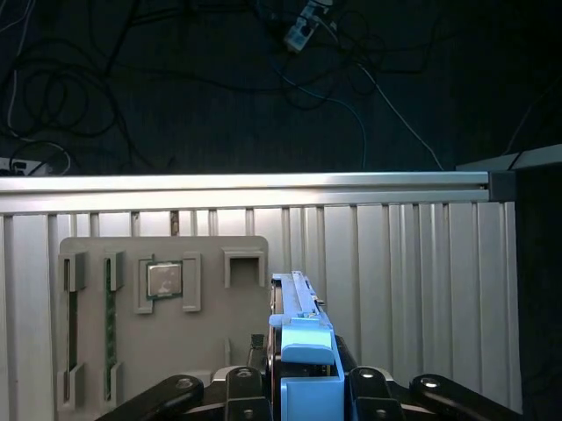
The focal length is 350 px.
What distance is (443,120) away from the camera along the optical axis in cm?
135.7

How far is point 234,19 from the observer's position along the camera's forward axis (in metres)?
1.201

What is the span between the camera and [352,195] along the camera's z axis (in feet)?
1.321

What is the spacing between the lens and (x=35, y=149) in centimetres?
110.5

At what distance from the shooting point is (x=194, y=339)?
0.358 metres

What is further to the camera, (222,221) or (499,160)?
(499,160)

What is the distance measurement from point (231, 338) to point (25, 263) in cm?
21.9

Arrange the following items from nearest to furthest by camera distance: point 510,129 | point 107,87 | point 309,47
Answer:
point 107,87
point 309,47
point 510,129

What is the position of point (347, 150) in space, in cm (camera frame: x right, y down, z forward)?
(24.5, -24.0, 128.6)

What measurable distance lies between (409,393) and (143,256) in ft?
0.976

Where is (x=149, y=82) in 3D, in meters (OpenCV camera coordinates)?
(-0.441, -0.445, 1.158)

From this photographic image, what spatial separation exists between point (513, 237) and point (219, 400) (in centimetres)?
46.0

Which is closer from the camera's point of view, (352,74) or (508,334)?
(508,334)

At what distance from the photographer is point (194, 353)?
0.358 m

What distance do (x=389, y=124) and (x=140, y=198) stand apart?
1153 millimetres

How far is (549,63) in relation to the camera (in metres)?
1.440

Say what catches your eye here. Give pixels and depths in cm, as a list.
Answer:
- chip (163, 280): 34.7 cm
- grey parts tray (219, 333): 36.2 cm
- bright blue plastic carrier (309, 352): 11.3 cm
- disk (294, 302): 16.0 cm

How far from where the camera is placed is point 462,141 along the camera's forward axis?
1372mm
